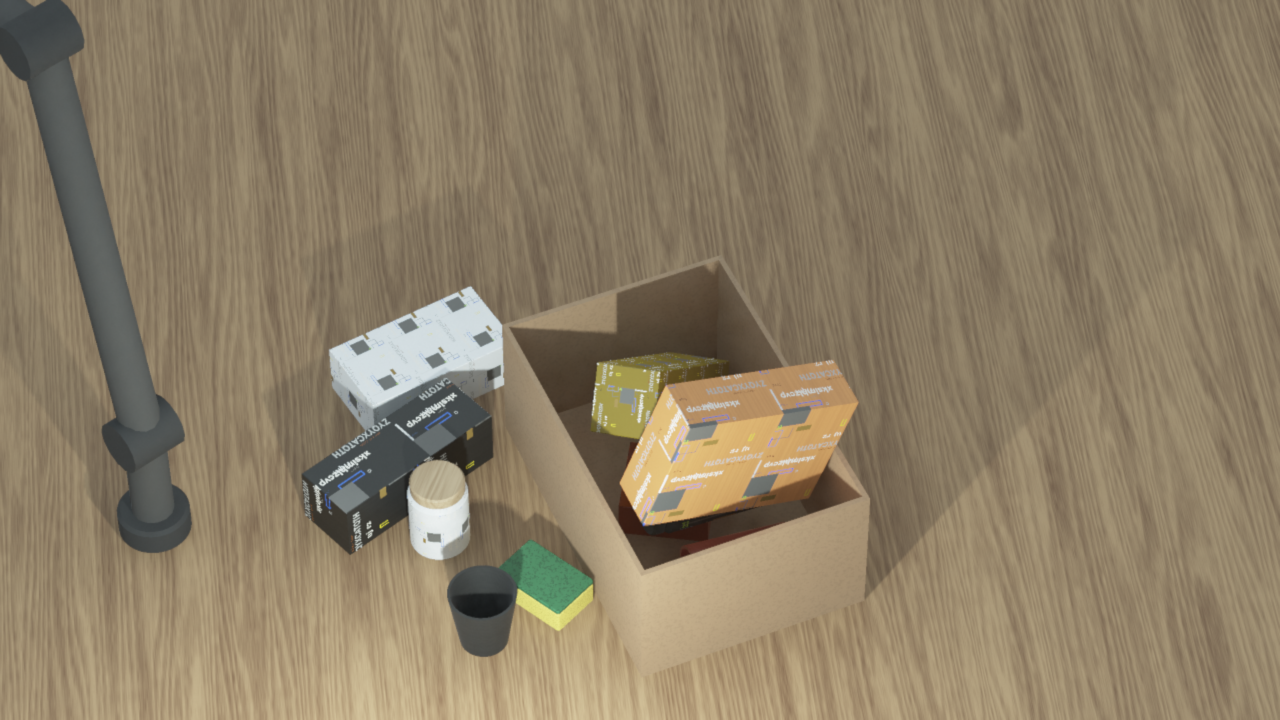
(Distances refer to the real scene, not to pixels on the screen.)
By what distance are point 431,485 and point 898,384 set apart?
1.871 feet

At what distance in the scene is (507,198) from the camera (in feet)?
16.67

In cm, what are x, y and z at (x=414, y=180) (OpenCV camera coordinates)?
(-26.3, -21.0, 510.0)

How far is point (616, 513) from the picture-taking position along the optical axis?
4759mm

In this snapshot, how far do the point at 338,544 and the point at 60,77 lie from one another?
2.243 feet

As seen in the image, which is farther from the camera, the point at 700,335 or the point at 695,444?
the point at 700,335

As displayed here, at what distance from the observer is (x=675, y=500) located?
454.0 cm

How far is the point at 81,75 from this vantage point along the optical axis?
5.22 meters

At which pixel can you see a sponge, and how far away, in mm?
(548,584), 4653 mm

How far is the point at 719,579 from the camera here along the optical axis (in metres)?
4.55

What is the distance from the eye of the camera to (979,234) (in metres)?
5.04

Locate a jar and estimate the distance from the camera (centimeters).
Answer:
(438,510), 465.7 centimeters

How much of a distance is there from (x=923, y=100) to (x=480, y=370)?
2.278 ft

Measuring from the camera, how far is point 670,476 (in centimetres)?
449.9

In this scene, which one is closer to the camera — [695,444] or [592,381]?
[695,444]

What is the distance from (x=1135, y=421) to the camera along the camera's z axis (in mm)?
4849

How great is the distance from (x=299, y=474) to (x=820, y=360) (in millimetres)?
601

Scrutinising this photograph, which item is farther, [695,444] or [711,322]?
[711,322]

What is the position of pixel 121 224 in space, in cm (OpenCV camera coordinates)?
(-60.0, -15.7, 505.4)
